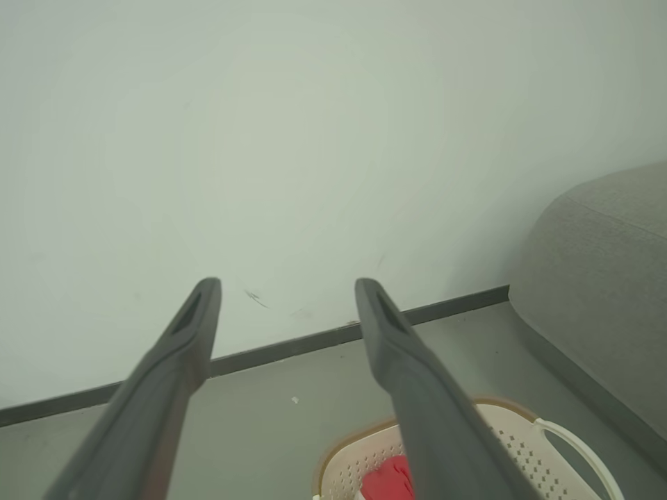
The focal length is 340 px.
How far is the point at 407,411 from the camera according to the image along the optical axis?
0.073 meters

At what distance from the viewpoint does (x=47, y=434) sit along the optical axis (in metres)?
0.566

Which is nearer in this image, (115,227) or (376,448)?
(376,448)

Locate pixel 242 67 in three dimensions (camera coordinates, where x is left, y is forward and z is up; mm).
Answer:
(120, 433, 245)

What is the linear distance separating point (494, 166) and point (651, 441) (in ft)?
1.458

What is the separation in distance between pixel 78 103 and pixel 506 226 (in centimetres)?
75.6

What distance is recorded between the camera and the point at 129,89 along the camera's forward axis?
15.93 inches

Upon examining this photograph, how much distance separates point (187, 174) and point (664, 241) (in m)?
0.601

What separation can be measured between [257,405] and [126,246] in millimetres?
366

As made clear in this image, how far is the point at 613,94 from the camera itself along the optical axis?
2.039ft

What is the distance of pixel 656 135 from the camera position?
0.695 metres

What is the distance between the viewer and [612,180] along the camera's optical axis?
51.7cm

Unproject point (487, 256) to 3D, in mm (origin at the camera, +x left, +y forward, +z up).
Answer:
(-314, 732, -14)

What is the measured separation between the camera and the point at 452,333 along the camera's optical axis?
74.1 cm

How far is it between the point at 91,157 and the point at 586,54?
785mm

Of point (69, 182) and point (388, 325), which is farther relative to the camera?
point (69, 182)

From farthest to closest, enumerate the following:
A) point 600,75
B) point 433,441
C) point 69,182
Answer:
point 600,75 → point 69,182 → point 433,441

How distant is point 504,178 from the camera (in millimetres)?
644

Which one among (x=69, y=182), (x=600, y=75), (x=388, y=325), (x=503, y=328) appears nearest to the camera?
(x=388, y=325)

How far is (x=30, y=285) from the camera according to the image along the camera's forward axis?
48.2cm

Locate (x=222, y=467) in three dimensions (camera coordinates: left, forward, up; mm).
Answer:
(175, 519, -345)

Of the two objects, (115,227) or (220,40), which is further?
(115,227)

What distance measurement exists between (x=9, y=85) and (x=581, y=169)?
942 mm
